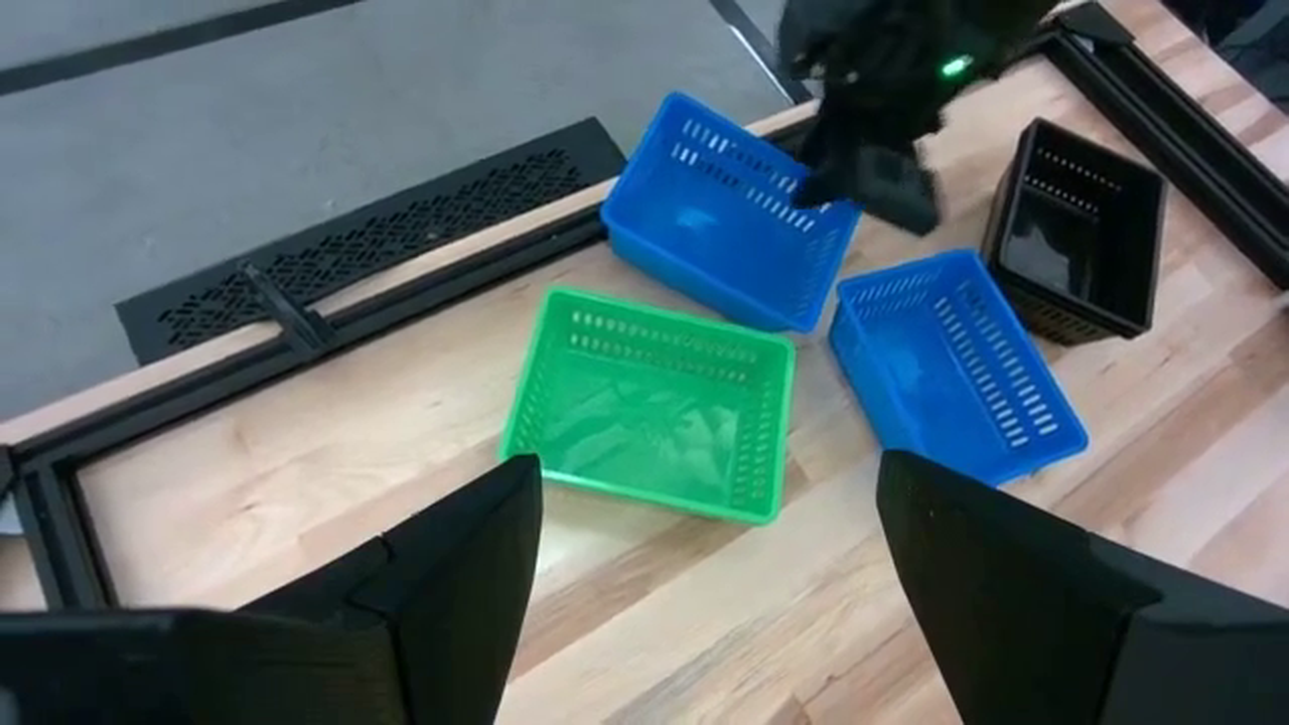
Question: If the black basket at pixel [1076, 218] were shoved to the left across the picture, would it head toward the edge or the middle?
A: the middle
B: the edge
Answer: A

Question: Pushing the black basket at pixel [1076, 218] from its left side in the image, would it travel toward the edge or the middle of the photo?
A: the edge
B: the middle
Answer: A

